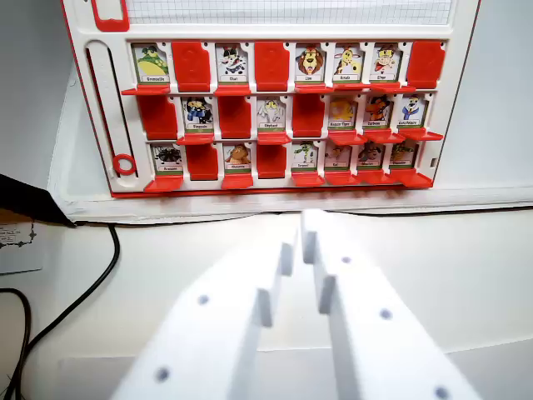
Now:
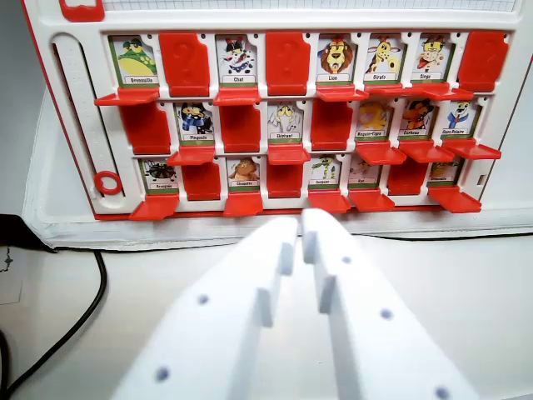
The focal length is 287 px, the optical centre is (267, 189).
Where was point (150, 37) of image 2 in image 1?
[164, 44]
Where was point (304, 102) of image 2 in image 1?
[286, 97]
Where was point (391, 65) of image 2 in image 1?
[354, 68]
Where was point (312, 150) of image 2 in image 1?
[294, 136]
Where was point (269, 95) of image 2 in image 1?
[257, 91]
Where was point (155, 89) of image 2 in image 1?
[166, 86]
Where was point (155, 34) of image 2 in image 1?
[168, 42]
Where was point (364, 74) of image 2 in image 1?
[333, 75]
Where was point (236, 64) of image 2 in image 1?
[232, 66]
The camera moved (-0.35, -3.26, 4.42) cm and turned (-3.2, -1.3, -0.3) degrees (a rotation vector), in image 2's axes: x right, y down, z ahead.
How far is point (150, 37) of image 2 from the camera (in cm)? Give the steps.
Same point in image 1: (164, 44)
Lens distortion: small
Without the rotation = (164, 44) rotated by (3.2, 1.3, 0.3) degrees = (169, 24)
Shift in x = 169 - 150 = 19 px
Pixels from centre = 169 - 267 = -98 px
Depth = (focal length * move right - pixels from centre * move ahead) / shift = (287 * (-0.35) - (-98) * 4.42) / 19 = (-100.45 - (-433.16)) / 19 = 332.71 / 19 = 17.5 cm
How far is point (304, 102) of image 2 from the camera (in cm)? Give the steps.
Same point in image 1: (286, 97)
Lens distortion: small
Without the rotation = (286, 97) rotated by (3.2, 1.3, 0.3) degrees = (294, 79)
Shift in y = 79 - 102 = -23 px
Pixels from centre = 79 - 189 = -110 px
Depth = (focal length * move down - pixels from centre * move ahead) / shift = (287 * (-3.26) - (-110) * 4.42) / (-23) = (-935.62 - (-486.2)) / (-23) = -449.42 / (-23) = 19.5 cm
